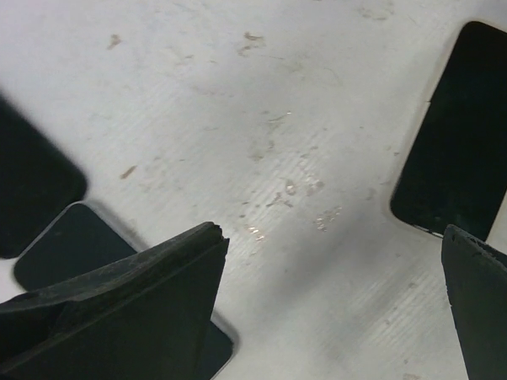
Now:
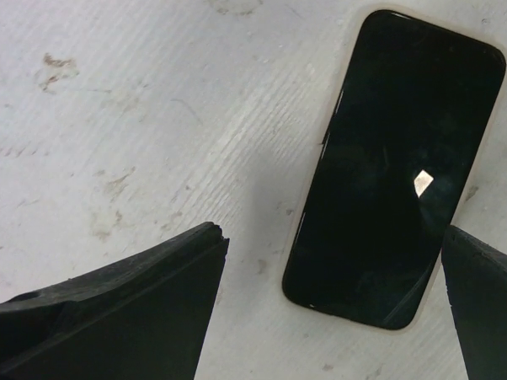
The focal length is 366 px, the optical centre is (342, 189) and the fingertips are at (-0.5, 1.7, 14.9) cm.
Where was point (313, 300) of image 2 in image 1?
[411, 219]
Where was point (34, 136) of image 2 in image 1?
[226, 83]
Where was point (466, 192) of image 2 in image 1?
out of view
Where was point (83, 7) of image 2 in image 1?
[277, 6]
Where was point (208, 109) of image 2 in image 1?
[348, 76]
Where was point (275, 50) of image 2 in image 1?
[398, 44]
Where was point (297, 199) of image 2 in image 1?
[404, 144]
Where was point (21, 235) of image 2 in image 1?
[199, 152]
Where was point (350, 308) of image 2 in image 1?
[437, 227]
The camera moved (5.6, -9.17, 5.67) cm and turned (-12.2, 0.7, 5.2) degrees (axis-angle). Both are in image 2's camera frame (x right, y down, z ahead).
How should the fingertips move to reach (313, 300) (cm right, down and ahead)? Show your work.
Match in image 1: (411, 219)
Lens distortion: small
With the camera's turn undone = (411, 219) rotated by (12.2, -0.7, -5.2) degrees = (406, 135)
Parallax in y = 135 - 300 = -165 px
Pixels from centre = 135 - 189 = -54 px
Depth = (focal length × move down - pixels from centre × move ahead) / parallax = (366 × (-9.17) - (-54) × 5.67) / (-165) = (-3356.22 - (-306.18)) / (-165) = -3050.04 / (-165) = 18.5 cm
Right of the camera = (x - centre x) × depth / focal length = (313 - 342) × 18.5 / 366 = -1.5 cm
Down from the camera = (y - centre y) × depth / focal length = (300 - 189) × 18.5 / 366 = 5.6 cm
From the fingertips = (right, down, depth) - fingertips = (-1.5, 5.6, 18.5) - (-0.5, 1.7, 14.9) = (-1.0, 3.9, 3.6) cm
Between the fingers? no
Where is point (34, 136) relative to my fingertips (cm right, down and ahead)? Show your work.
Match in image 1: (226, 83)
Lens distortion: small
With the camera's turn undone = (226, 83) rotated by (12.2, -0.7, -5.2) degrees = (197, 4)
Parallax in x = 197 - 34 = 163 px
Pixels from centre = 197 - 342 = -145 px
Depth = (focal length × move right - pixels from centre × move ahead) / parallax = (366 × 5.6 - (-145) × 5.67) / 163 = (2049.6 - (-822.15)) / 163 = 2871.75 / 163 = 17.6 cm
Right of the camera ≈ -15.0 cm
Down from the camera ≈ -2.6 cm
From the fingertips = (right, down, depth) - fingertips = (-15.0, -2.6, 17.6) - (-0.5, 1.7, 14.9) = (-14.5, -4.3, 2.7) cm
Between the fingers? no
